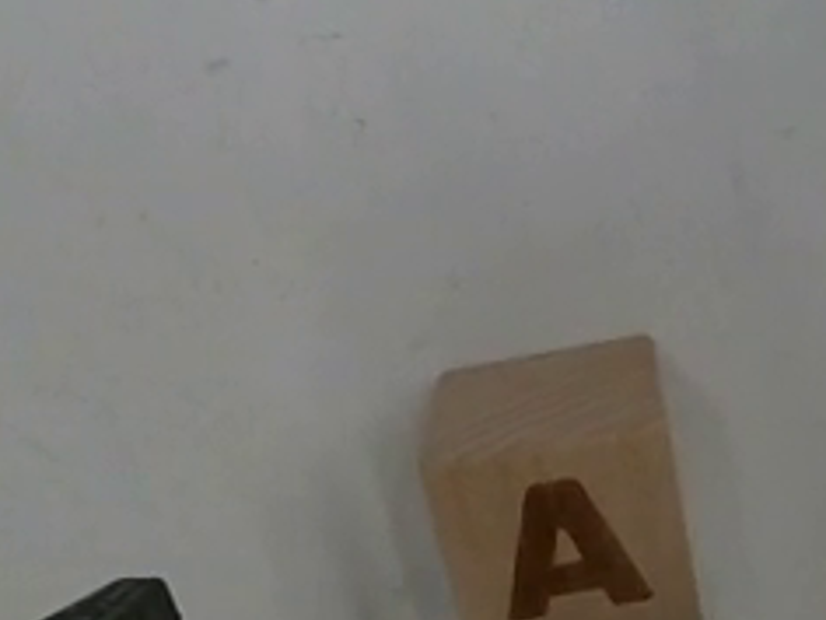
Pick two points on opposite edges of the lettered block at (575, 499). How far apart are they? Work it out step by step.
Real size ≈ 2.7 cm
Endpoints: (434, 525), (672, 482)
Apparent size = √((672 − 434)² + (525 − 482)²) = 242 px
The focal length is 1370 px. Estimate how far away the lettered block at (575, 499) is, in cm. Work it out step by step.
Depth = focal length × real size / apparent size = 1370 × 2.7 / 242 = 15.3 cm
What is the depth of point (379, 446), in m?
0.190
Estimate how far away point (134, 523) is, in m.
0.196
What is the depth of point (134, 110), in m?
0.170
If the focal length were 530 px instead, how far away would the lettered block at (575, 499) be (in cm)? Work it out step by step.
Depth = focal length × real size / apparent size = 530 × 2.7 / 242 = 5.9 cm
